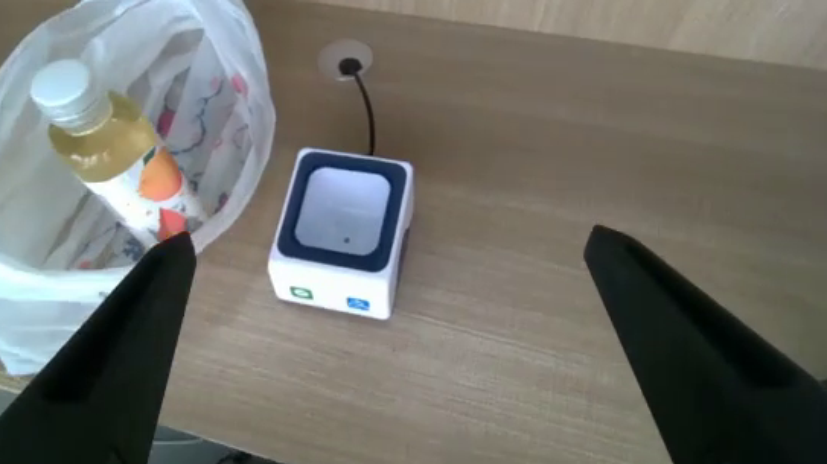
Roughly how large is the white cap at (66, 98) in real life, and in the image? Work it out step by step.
True size ≈ 3.4 cm
Opposite edges: (44, 114), (93, 81)
Size in pixels = √((93 - 44)² + (114 - 81)²) = 59 px
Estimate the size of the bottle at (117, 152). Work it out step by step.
True size ≈ 15.1 cm
Opposite edges: (44, 69), (185, 230)
Size in pixels = √((185 - 44)² + (230 - 69)²) = 214 px
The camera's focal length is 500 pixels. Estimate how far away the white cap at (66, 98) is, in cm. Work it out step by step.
Depth = focal length · true size / size in pixels = 500 · 3.4 / 59 = 28.8 cm
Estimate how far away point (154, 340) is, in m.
0.094
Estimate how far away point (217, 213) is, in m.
0.412
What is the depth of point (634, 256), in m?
0.101
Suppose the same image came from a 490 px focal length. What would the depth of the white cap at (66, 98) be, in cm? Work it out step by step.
Depth = focal length · true size / size in pixels = 490 · 3.4 / 59 = 28.2 cm
